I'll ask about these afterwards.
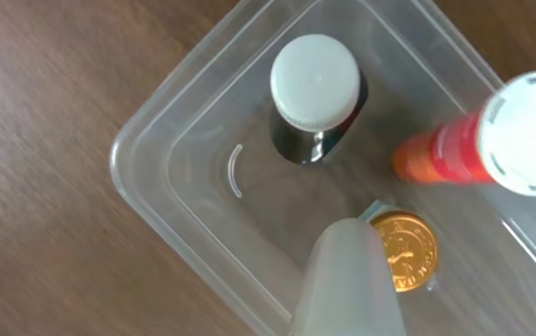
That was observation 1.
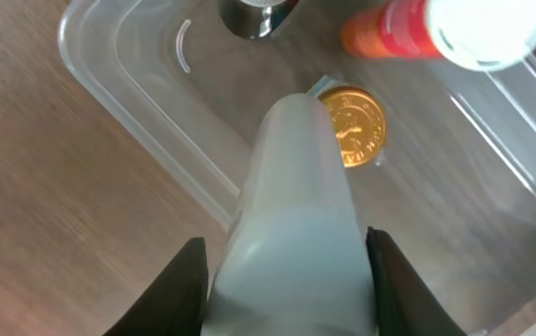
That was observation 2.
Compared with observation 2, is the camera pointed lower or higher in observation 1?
higher
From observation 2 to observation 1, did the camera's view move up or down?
up
